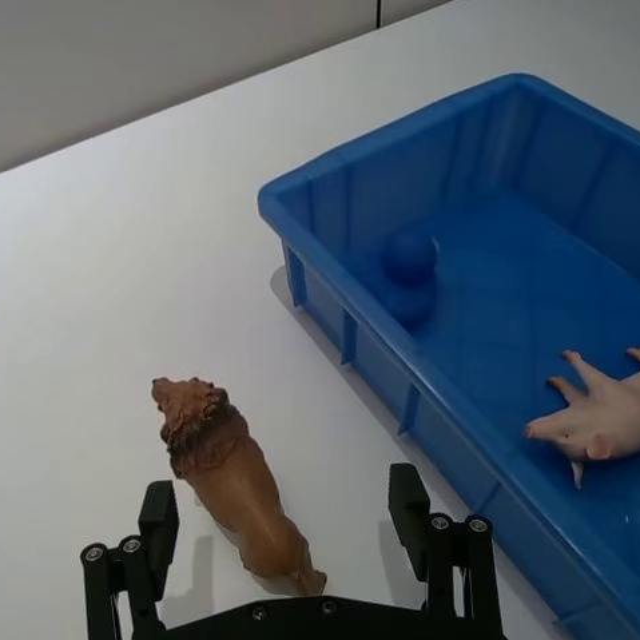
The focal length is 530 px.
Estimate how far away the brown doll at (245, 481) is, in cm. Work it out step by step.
Actual size ~ 2.7 cm
Edges: (202, 504), (270, 469)
Apparent size = sqrt((270 - 202)**2 + (504 - 469)**2) = 76 px
Distance = focal length * actual size / apparent size = 530 * 2.7 / 76 = 18.8 cm
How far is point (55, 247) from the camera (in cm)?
34.1
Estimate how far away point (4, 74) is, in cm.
37.9
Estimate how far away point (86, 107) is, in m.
0.420
